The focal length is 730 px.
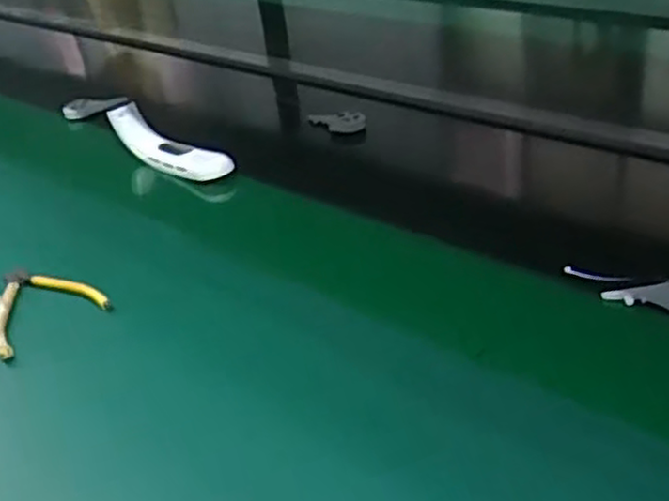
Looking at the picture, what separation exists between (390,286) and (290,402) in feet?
0.520

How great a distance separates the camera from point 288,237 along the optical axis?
824mm

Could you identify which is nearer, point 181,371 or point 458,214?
point 181,371

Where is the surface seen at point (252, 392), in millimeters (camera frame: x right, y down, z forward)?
(-75, 129, 668)

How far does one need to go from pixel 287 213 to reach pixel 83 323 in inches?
9.96

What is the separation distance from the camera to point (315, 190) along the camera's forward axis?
191.5 cm

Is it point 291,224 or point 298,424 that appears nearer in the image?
point 298,424

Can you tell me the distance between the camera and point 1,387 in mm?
655

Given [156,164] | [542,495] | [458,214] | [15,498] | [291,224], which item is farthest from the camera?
[458,214]

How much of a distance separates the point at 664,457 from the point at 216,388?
14.92 inches

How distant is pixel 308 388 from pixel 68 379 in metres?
0.216

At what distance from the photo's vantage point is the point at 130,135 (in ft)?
3.223

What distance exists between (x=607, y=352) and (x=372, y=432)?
0.230 m

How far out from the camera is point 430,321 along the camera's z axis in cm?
71.6

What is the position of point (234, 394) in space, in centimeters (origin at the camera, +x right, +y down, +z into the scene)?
(-9.1, 13.1, 66.9)

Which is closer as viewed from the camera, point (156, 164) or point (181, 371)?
point (181, 371)

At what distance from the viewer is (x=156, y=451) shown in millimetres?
672

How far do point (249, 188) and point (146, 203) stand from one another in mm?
222

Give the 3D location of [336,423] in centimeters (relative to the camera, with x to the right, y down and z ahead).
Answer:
(0.2, 15.5, 65.4)

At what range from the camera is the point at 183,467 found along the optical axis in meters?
0.671

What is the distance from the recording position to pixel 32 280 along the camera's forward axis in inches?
29.19

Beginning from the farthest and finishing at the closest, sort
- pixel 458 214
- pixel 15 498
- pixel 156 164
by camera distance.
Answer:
pixel 458 214, pixel 156 164, pixel 15 498

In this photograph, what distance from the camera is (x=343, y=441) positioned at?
65.3 centimetres
